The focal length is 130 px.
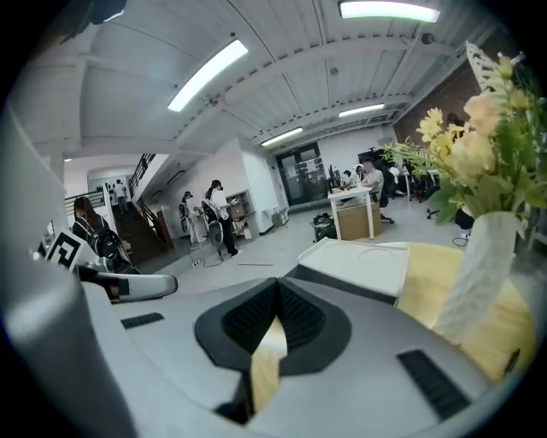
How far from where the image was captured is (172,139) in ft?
7.110

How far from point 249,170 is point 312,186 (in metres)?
2.417

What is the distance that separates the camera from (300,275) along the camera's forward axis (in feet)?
1.060

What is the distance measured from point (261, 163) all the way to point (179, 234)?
4505 mm

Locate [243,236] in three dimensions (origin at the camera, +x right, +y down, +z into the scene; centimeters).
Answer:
(-98.6, 61.5, 362.2)

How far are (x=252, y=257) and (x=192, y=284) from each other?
111.5 centimetres

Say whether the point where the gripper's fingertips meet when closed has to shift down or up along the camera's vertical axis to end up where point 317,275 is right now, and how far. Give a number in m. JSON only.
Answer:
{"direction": "down", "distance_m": 0.096}

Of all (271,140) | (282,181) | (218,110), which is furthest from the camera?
(282,181)

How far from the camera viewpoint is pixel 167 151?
7.055 feet

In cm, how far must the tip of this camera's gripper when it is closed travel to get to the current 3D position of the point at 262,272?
174.9

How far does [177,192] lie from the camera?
14.085 ft

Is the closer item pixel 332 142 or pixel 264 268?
pixel 264 268

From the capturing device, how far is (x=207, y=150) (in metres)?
3.209

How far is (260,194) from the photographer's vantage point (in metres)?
3.613

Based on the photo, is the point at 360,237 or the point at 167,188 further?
the point at 167,188

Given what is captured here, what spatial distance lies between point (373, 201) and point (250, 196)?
2.672 meters

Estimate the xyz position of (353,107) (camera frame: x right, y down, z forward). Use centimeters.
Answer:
(192.5, -273.3, 240.9)

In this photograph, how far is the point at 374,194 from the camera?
1754 millimetres

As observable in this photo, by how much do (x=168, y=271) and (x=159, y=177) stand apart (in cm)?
364.0

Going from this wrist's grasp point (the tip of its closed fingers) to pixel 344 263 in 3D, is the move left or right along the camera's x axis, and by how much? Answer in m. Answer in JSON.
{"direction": "right", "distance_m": 0.157}

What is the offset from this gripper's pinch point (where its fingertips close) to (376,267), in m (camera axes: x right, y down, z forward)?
(0.202, 0.050, 0.100)

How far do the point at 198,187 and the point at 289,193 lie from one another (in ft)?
10.809

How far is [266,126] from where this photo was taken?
3.071 meters

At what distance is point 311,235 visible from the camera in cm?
249.9

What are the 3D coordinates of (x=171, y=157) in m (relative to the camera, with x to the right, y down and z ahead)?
(-2.615, -1.416, 2.498)

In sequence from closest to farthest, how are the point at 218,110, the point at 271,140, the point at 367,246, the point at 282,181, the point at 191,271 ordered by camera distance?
the point at 367,246, the point at 218,110, the point at 191,271, the point at 271,140, the point at 282,181

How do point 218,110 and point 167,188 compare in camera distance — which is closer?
point 218,110
